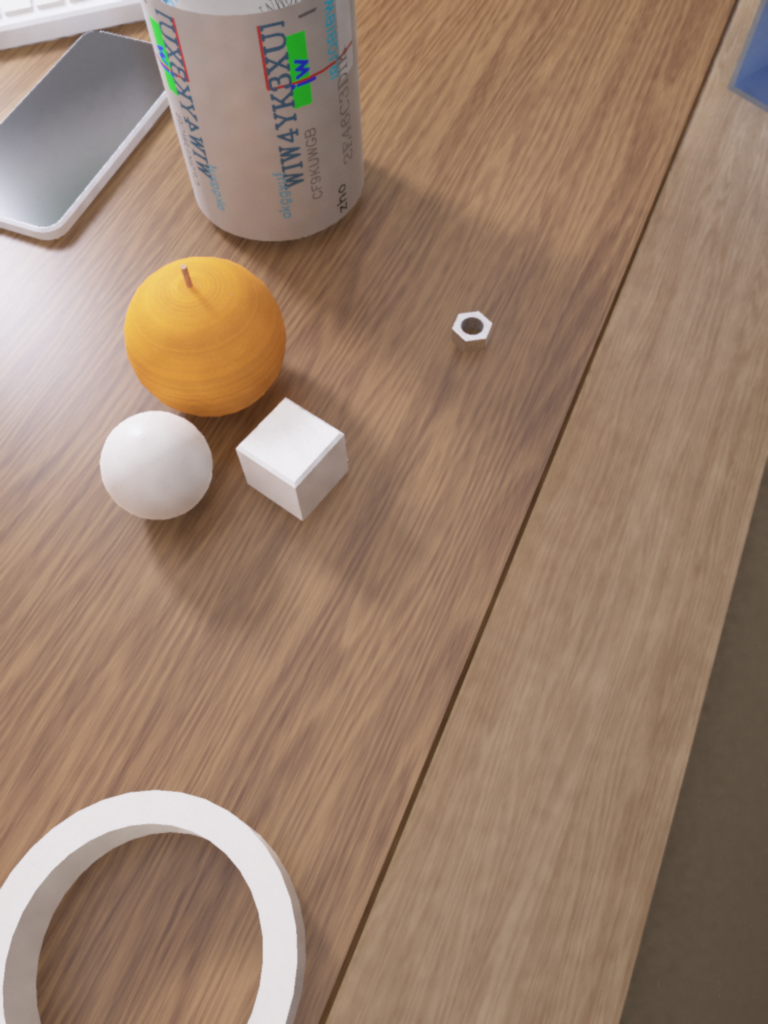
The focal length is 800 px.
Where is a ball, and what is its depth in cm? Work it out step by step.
Position in the image: (156, 465)
Opposite edges: (117, 426), (195, 504)
Span in pixels = √((195 - 117)² + (504 - 426)²) = 110 px
Physical span ≈ 4.2 cm
Distance = focal length · physical span / span in pixels = 800 · 4.2 / 110 = 30.5 cm
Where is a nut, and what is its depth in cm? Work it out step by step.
Position in the image: (473, 324)
Opposite edges: (463, 351), (479, 312)
Span in pixels = √((479 - 463)² + (351 - 312)²) = 42 px
Physical span ≈ 2.0 cm
Distance = focal length · physical span / span in pixels = 800 · 2.0 / 42 = 38.1 cm
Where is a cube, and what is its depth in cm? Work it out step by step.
Position in the image: (294, 458)
Opposite edges: (259, 426), (330, 489)
Span in pixels = √((330 - 259)² + (489 - 426)²) = 95 px
Physical span ≈ 3.9 cm
Distance = focal length · physical span / span in pixels = 800 · 3.9 / 95 = 32.8 cm
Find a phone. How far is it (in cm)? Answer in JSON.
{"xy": [76, 132], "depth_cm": 43.4}
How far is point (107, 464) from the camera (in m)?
0.302
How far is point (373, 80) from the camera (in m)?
0.462
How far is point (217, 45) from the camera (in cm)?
31.0
